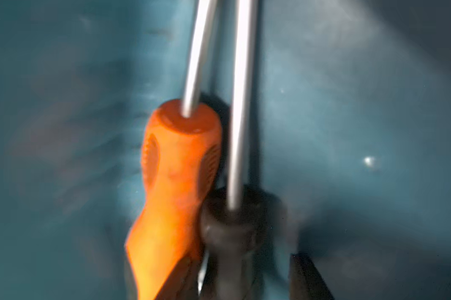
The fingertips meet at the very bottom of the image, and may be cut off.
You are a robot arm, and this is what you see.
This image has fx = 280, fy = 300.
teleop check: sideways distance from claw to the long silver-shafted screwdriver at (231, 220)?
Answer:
left 0.3 centimetres
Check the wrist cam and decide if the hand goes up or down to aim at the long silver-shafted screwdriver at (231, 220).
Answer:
up
